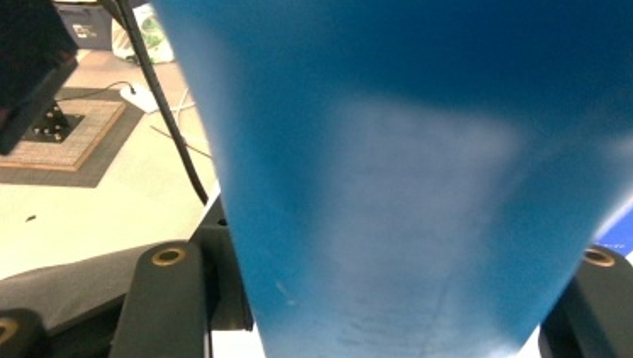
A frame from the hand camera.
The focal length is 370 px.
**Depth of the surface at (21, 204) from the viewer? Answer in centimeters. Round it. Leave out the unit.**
129

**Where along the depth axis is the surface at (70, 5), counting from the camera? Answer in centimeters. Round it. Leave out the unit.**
202

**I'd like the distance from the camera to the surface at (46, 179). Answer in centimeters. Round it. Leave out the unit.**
138

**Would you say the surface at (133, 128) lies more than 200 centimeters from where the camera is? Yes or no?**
No.

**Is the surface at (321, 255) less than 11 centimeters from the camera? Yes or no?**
Yes.

